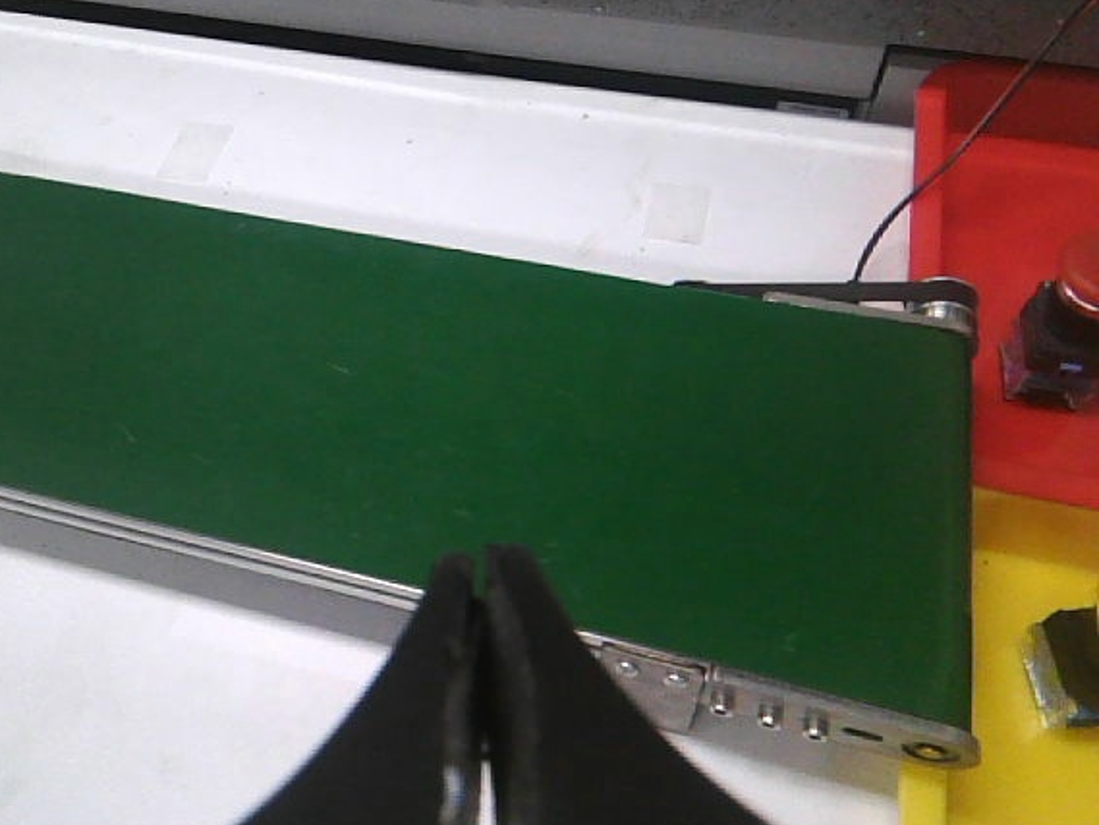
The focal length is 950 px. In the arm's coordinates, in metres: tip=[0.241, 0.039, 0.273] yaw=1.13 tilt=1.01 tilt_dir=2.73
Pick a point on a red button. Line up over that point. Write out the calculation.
Red button: pixel (1080, 257)
Where the gripper would land: below the image
Gap right in the image ≈ 0.214 m
Gap up in the image ≈ 0.204 m
Image right, in the arm's axes = (cos(yaw), sin(yaw)) = (cos(1.13), sin(1.13)) = (0.427, 0.904)
Image up, in the arm's axes = (-sin(yaw), cos(yaw)) = (-0.904, 0.427)
Move = gap right × image right + gap up × image up = 0.214 × (0.427, 0.904) + 0.204 × (-0.904, 0.427) = (-0.093, 0.281) m
Target = tip + move = (0.241, 0.039) + (-0.093, 0.281) = (0.148, 0.320) m
Distance to move = √((-0.093)² + 0.281²) = 0.296 m
Lined up before the move (within 0.02 m)? 0.296 ≥ 0.02, so no
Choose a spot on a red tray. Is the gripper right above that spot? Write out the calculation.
Red tray: pixel (993, 225)
Where the gripper would land: below the image
Gap right in the image ≈ 0.235 m
Gap up in the image ≈ 0.292 m
Image right, in the arm's axes = (cos(yaw), sin(yaw)) = (cos(1.13), sin(1.13)) = (0.427, 0.904)
Image up, in the arm's axes = (-sin(yaw), cos(yaw)) = (-0.904, 0.427)
Move = gap right × image right + gap up × image up = 0.235 × (0.427, 0.904) + 0.292 × (-0.904, 0.427) = (-0.164, 0.337) m
Target = tip + move = (0.241, 0.039) + (-0.164, 0.337) = (0.077, 0.376) m
Distance to move = √((-0.164)² + 0.337²) = 0.375 m
Lined up (within 0.02 m)? 0.375 ≥ 0.02, so no
